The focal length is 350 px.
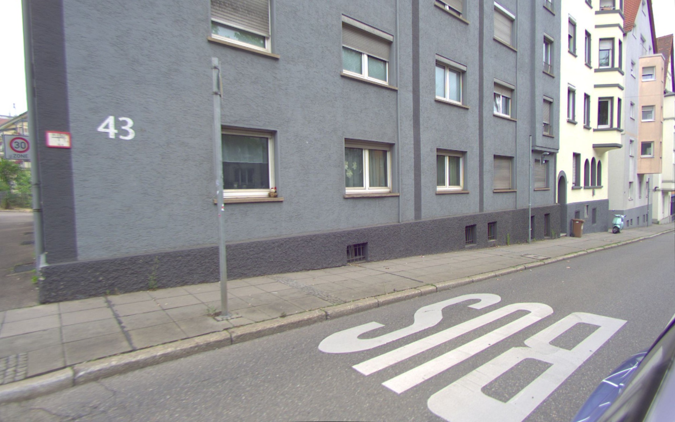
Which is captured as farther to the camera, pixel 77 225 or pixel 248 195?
pixel 248 195

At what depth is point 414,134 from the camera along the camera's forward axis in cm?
957

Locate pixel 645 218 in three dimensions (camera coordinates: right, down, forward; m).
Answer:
(26.53, 0.63, 30.49)

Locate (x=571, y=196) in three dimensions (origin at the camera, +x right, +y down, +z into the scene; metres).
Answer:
(12.04, -0.72, 18.17)

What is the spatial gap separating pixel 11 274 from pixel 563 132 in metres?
20.5

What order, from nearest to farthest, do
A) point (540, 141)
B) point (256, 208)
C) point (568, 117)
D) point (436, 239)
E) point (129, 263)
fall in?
point (129, 263) → point (256, 208) → point (436, 239) → point (540, 141) → point (568, 117)

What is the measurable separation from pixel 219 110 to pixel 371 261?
525 cm

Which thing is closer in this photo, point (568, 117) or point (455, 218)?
point (455, 218)

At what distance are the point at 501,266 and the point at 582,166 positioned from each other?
1508 cm

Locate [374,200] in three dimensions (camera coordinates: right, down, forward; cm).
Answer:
(91, -25, 856)

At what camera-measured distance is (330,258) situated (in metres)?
7.63

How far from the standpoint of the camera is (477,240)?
39.0ft

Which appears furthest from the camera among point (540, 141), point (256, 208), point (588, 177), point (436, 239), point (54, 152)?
point (588, 177)

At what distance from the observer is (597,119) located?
817 inches

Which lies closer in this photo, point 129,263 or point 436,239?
point 129,263

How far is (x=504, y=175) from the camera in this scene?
1349 centimetres

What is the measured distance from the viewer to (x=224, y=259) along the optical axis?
6004 mm

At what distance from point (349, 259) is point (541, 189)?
11.6 metres

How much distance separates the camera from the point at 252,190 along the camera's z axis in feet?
21.8

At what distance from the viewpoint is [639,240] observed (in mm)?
17629

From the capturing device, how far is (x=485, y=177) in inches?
478

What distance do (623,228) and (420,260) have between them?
2321 cm

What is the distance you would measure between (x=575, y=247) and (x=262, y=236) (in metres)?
11.7
